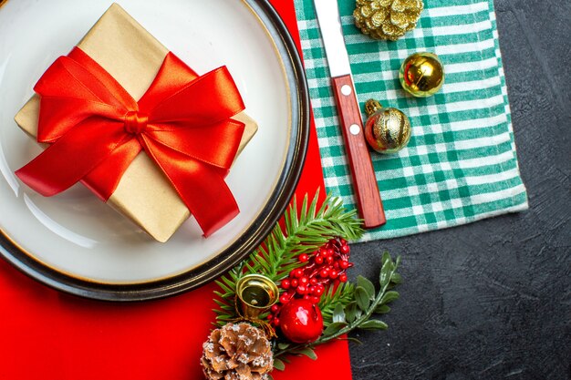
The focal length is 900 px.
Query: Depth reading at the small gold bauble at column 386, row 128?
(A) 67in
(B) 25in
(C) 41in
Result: B
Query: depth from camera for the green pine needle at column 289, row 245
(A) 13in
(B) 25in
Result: B
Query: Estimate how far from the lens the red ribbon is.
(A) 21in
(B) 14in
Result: A
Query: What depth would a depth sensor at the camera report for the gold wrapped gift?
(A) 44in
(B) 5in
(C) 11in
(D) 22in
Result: D
